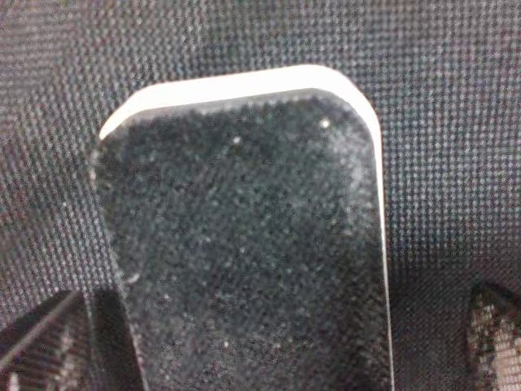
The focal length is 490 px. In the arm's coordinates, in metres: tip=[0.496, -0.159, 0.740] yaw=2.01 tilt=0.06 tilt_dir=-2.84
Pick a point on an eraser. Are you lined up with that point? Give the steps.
Eraser: at (245, 236)
Going straight down, the gripper lands at: (277, 324)
Error right in the picture ~ -0.007 m
Error up in the picture ~ 0.030 m
Picture right, in the arm's axes = (cos(yaw), sin(yaw)) = (cos(2.01), sin(2.01)) = (-0.425, 0.905)
Picture up, in the arm's axes = (-sin(yaw), cos(yaw)) = (-0.905, -0.425)
Move = error right * picture right + error up * picture up = -0.007 * (-0.425, 0.905) + 0.030 * (-0.905, -0.425) = (-0.024, -0.019) m
Goal = tip + move = (0.496, -0.159) + (-0.024, -0.019) = (0.472, -0.178) m
Distance to move = sqrt((-0.024)**2 + (-0.019)**2) = 0.031 m
Lined up (within 0.02 m)? 0.031 >= 0.02, so no
